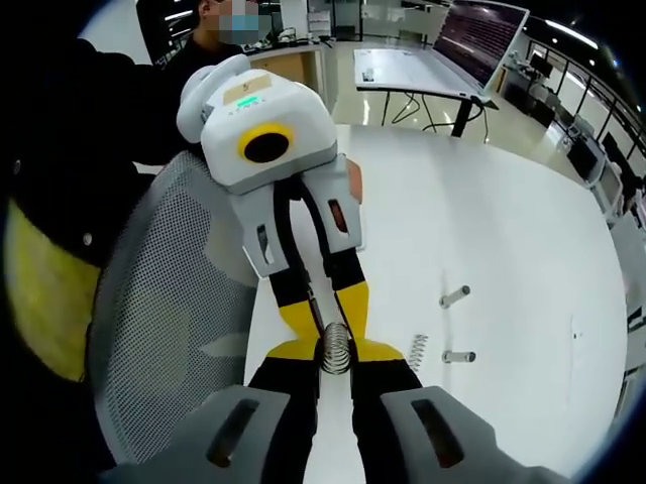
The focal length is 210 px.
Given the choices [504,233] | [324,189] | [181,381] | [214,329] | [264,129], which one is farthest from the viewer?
[504,233]

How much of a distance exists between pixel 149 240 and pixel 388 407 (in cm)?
24.0

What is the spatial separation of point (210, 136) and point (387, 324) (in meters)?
0.249

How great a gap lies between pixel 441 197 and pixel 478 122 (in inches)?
103.38

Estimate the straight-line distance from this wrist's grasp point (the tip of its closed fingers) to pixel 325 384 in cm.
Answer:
12.9

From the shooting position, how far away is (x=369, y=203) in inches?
12.81

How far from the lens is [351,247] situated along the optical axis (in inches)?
5.28

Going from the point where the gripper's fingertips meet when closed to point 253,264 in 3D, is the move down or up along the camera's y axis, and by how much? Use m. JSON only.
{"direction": "up", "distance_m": 0.049}

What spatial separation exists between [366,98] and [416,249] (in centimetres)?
245.7

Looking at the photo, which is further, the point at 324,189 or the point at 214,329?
the point at 214,329

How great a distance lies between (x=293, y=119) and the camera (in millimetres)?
84

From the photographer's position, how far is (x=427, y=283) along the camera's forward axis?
25.8cm

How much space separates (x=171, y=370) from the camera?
0.518 feet

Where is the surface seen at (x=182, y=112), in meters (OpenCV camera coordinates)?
(-0.080, -0.072, 0.077)

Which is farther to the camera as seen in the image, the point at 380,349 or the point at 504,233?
the point at 504,233

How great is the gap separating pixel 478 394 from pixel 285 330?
10.80 inches

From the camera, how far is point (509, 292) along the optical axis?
0.777 feet

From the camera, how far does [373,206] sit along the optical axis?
0.322 m

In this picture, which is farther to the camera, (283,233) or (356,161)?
(356,161)

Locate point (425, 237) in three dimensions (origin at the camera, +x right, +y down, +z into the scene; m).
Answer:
(0.138, -0.013, 0.291)

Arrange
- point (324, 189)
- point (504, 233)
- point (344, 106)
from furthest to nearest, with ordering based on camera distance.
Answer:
point (344, 106)
point (504, 233)
point (324, 189)

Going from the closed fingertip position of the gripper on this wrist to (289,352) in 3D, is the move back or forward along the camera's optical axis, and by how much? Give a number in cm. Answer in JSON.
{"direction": "back", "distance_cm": 3.5}

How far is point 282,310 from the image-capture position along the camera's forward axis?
133 mm

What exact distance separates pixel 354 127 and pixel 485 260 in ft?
1.258

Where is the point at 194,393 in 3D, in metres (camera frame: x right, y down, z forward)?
(-0.170, 0.184, 0.177)

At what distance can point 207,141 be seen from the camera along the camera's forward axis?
7.8 cm

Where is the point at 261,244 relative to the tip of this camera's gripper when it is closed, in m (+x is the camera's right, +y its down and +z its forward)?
(-0.050, -0.063, 0.012)
